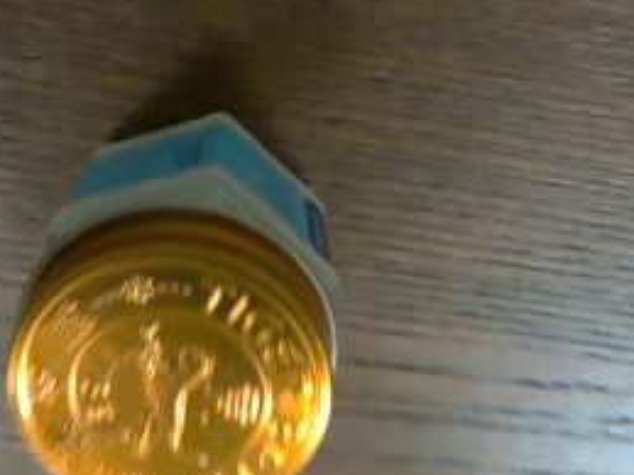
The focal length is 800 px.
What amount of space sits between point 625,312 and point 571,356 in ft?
0.040

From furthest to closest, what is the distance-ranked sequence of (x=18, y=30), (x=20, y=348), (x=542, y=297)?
1. (x=542, y=297)
2. (x=18, y=30)
3. (x=20, y=348)

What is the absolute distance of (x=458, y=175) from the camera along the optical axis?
0.136m

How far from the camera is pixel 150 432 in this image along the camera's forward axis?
0.088 meters

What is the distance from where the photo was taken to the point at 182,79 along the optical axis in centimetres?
12.7

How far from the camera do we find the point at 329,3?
0.124m

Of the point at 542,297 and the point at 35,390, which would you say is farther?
the point at 542,297

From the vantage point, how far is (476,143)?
0.134 meters

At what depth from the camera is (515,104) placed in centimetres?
13.2

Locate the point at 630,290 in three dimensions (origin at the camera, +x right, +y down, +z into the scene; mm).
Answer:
(54, 10, 146)

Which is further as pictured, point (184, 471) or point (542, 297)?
point (542, 297)

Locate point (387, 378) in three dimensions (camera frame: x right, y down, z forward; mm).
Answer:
(13, 27, 151)

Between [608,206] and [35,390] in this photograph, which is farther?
[608,206]

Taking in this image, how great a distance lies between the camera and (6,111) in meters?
0.128

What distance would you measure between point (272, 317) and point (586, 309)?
81mm

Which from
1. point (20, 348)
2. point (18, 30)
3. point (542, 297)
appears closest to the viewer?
point (20, 348)

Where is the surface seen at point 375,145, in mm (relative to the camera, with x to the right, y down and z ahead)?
(9, -15, 134)

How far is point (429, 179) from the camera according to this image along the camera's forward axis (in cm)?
13.6

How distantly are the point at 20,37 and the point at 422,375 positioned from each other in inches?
3.63

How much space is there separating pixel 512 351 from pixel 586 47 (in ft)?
0.178

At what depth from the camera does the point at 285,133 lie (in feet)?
0.433

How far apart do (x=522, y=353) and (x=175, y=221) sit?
0.085 metres

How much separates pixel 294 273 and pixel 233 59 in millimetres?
48
